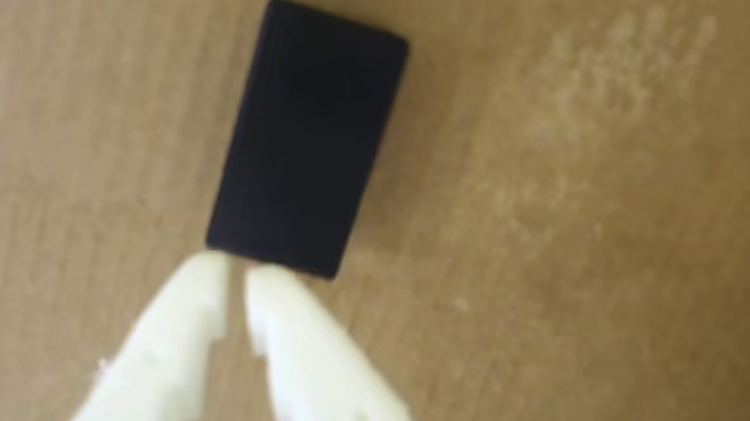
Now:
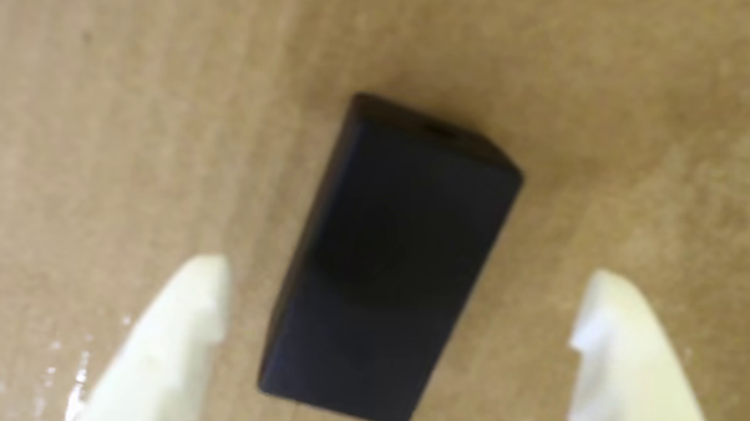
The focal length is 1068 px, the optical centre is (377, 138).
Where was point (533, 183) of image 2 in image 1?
[439, 73]
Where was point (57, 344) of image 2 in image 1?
[47, 239]
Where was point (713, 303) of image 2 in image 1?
[615, 183]
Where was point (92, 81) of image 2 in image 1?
[64, 0]
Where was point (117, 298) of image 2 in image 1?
[95, 193]
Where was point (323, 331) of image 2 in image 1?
[260, 184]
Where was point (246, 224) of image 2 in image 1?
[198, 121]
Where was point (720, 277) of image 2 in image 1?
[617, 157]
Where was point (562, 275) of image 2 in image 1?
[477, 160]
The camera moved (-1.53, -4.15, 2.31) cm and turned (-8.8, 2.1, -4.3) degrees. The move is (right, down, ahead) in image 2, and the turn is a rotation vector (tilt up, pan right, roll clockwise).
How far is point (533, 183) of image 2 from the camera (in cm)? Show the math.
In image 1: (439, 73)
Lens distortion: small
Corrected for the turn = (439, 73) rotated by (8.8, -2.1, 4.3) degrees = (412, -91)
Parallax in y = -91 - 183 = -274 px
Pixels from centre = -91 - 138 = -229 px
Depth = (focal length × move down - pixels from centre × move ahead) / parallax = (1068 × (-4.15) - (-229) × 2.31) / (-274) = (-4432.2 - (-528.99)) / (-274) = -3903.21 / (-274) = 14.2 cm
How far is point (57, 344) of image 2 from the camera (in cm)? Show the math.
In image 1: (47, 239)
Lens distortion: small
Corrected for the turn = (47, 239) rotated by (8.8, -2.1, 4.3) degrees = (3, 48)
Parallax in y = 48 - 344 = -296 px
Pixels from centre = 48 - 138 = -90 px
Depth = (focal length × move down - pixels from centre × move ahead) / parallax = (1068 × (-4.15) - (-90) × 2.31) / (-296) = (-4432.2 - (-207.9)) / (-296) = -4224.3 / (-296) = 14.3 cm
